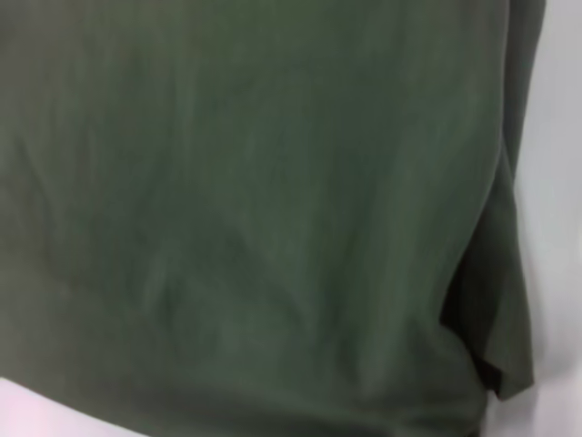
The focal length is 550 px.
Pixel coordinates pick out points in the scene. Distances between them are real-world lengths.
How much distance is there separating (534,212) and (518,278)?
0.066ft

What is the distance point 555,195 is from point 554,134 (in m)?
0.02

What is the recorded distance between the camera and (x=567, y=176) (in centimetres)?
16.1

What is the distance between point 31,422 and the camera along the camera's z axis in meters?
0.27

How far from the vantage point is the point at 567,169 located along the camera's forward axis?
16.1cm

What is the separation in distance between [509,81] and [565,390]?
0.303 ft

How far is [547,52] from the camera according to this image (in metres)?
0.16

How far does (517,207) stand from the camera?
16.7cm

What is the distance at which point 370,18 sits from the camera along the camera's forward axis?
0.607 feet

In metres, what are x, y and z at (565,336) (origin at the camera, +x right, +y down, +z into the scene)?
(0.078, 0.034, 0.162)

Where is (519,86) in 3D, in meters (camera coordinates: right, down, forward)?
(0.066, -0.040, 0.166)

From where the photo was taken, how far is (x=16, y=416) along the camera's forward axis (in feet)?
0.92

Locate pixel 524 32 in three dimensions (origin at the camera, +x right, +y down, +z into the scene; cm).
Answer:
(6.7, -5.5, 16.4)

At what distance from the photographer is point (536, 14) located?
0.533 feet

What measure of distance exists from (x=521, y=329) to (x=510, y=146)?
0.05 m

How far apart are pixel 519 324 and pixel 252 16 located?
13.9cm

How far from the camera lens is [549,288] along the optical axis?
16.4cm

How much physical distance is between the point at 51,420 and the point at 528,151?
242 millimetres
